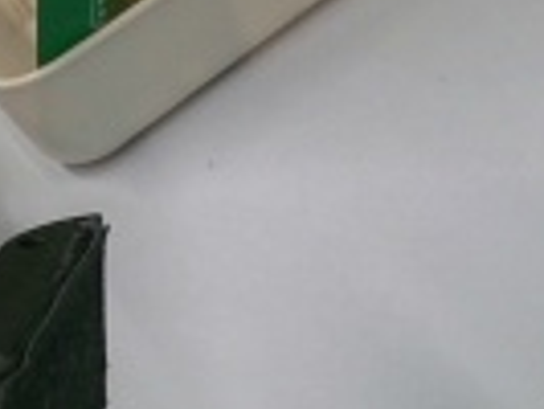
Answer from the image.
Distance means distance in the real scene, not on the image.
If I drew a straight line from the spot at pixel (533, 96) to the spot at pixel (137, 345), how long would it be? Answer in a sentence.
The spot at pixel (533, 96) and the spot at pixel (137, 345) sit about 14.5 centimeters from each other.
Range to the spot at pixel (194, 186)? Answer in a sentence.
The distance between the lens and the spot at pixel (194, 186) is 30.6 centimeters.
How much distance lies between the spot at pixel (116, 222) and the spot at pixel (439, 137), point to point? Answer in a sentence.
A straight line from the spot at pixel (116, 222) to the spot at pixel (439, 137) would be 11.3 centimeters long.
How much distance separates the camera from the spot at pixel (87, 190)? Answer in a sentence.
In this image, the depth of the spot at pixel (87, 190) is roughly 32.3 centimeters.
What's the range from the camera to the spot at pixel (439, 137)? Answer in a sentence.
The range from the camera to the spot at pixel (439, 137) is 28.2 centimeters.
